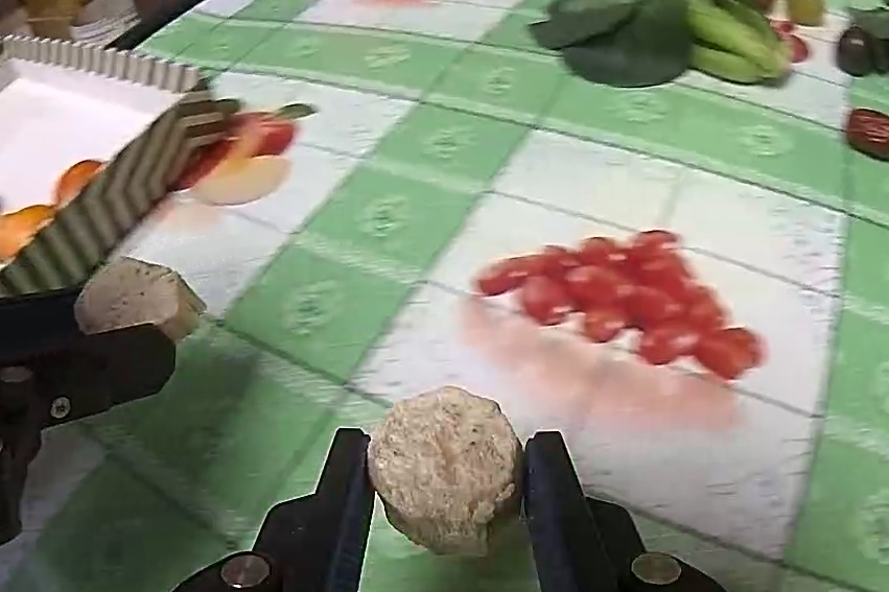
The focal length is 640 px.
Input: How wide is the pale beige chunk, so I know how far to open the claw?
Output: 2.6 cm
